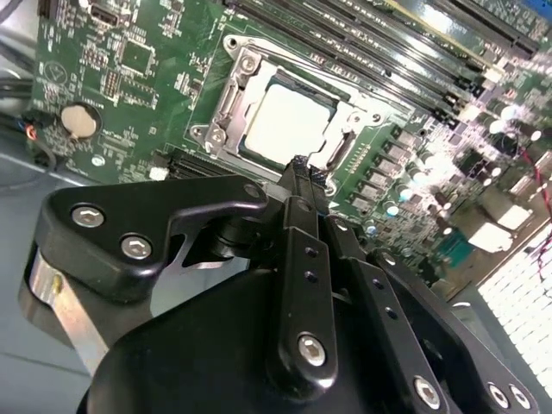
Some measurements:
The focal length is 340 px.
Q: Which is closest to the camera between the point at (126, 258) and the point at (415, 92)?
A: I'd say the point at (126, 258).
Q: Which is closest to the camera between the point at (475, 327) and the point at (336, 391)?
A: I'd say the point at (336, 391).
Q: Which is closest to the camera between the point at (304, 323) and the point at (496, 197)?
A: I'd say the point at (304, 323).
Q: Measure the point at (239, 49) to the point at (415, 92), straight line. Measure in cm.
A: About 10.3 cm.
Q: Give me the depth of the point at (239, 49). Measure in cm.
A: 18.5 cm.
Q: How far does the point at (475, 327) sit from the point at (304, 323) (cm)?
A: approx 19.8 cm
Q: how far away is the point at (496, 197) from the point at (336, 391)
Measure in cm.
A: roughly 21.0 cm
